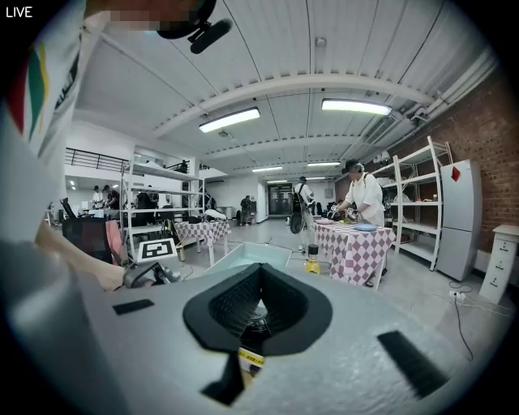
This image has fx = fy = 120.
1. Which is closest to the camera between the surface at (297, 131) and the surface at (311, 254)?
The surface at (311, 254).
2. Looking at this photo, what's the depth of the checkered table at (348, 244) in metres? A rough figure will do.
0.9 m.
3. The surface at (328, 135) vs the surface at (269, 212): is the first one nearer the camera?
Yes.
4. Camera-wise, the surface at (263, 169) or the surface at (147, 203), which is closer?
The surface at (147, 203).
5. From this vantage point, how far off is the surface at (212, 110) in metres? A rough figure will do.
1.9 m.
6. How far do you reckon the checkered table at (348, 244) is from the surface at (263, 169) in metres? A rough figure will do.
4.3 m.
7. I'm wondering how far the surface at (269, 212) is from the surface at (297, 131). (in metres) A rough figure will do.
4.0 m.
